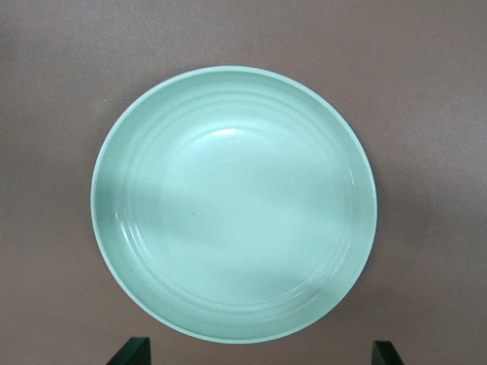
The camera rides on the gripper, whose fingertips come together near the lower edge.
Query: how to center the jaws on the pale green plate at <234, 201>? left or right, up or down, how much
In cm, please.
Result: left by 3 centimetres, then up by 7 centimetres
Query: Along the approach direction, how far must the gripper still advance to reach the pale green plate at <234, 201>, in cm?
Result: 12 centimetres
